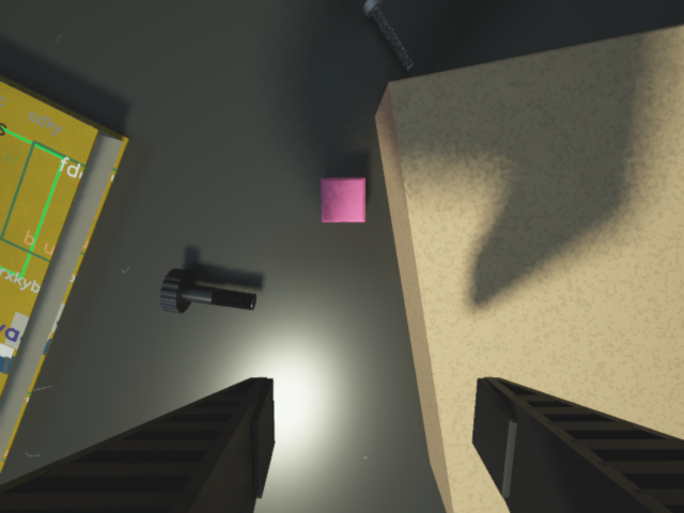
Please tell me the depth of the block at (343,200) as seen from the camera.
5.3 in.
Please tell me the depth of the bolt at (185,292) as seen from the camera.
5.7 in.
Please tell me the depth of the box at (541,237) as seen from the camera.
4.3 in.
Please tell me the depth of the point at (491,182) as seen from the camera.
4.2 in.
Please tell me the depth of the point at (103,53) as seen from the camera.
5.6 in.
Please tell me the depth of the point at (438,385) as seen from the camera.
4.7 in.
